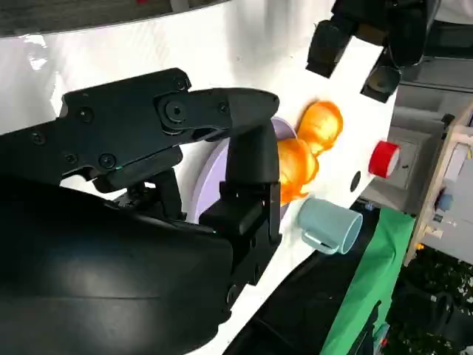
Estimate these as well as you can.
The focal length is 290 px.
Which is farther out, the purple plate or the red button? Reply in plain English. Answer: Seen from the camera, of the purple plate and the red button the further one is the red button.
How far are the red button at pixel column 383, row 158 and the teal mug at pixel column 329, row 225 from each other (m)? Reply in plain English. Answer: A straight line from the red button to the teal mug would be 0.353 meters long.
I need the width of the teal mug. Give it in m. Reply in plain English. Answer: To fit around the teal mug, the fingers should spread 0.114 meters.
